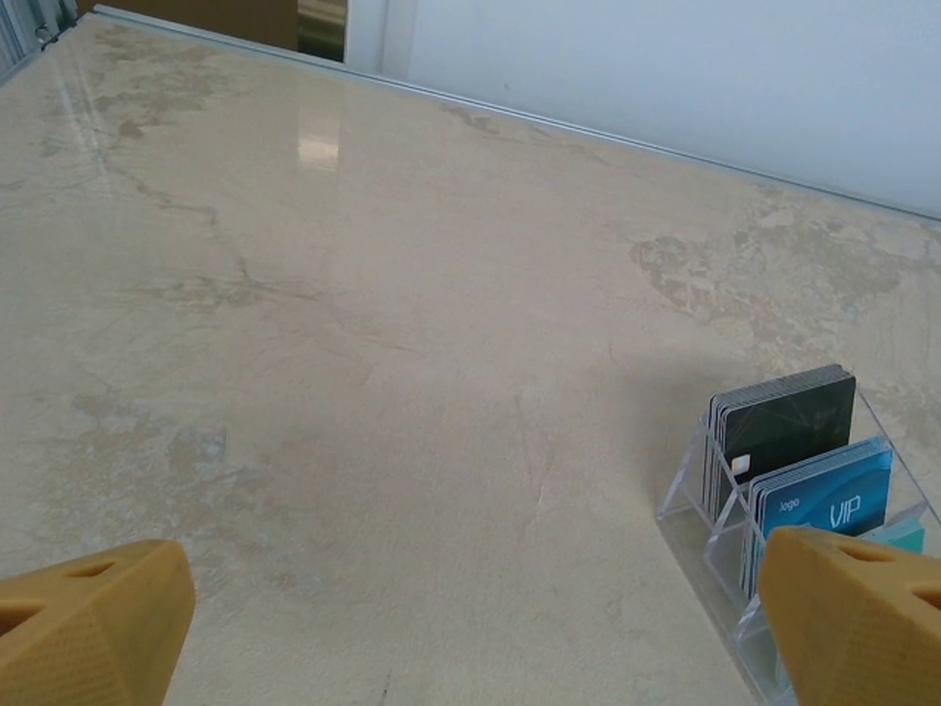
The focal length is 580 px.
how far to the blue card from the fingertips 22.7 cm
